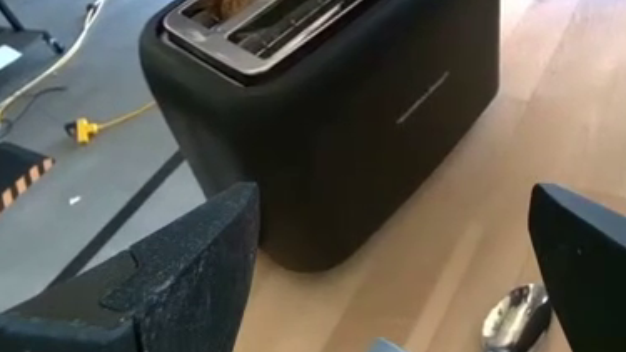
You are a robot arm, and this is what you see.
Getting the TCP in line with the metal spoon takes 9.0 cm right and 15.8 cm down.
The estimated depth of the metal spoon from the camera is 30.2 cm.
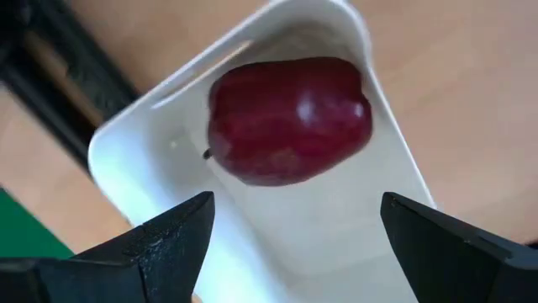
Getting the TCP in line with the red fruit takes 0.2 cm left and 2.9 cm up.
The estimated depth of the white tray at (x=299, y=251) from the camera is 23.1 cm.
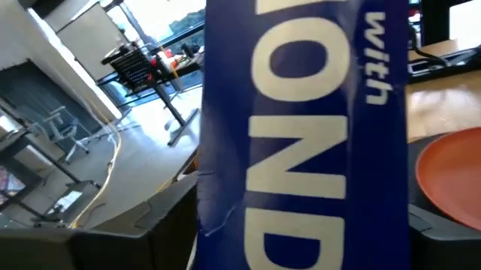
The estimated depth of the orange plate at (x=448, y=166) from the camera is 37.9 cm.
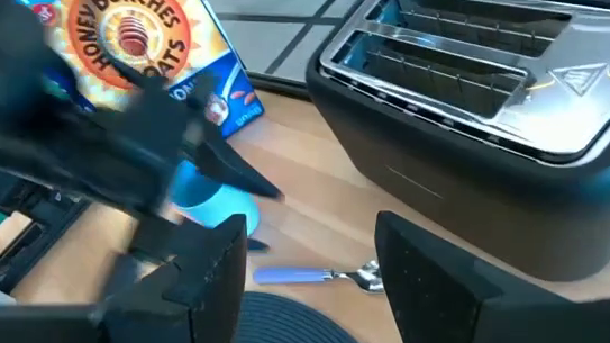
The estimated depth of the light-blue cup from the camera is 37.0 cm.
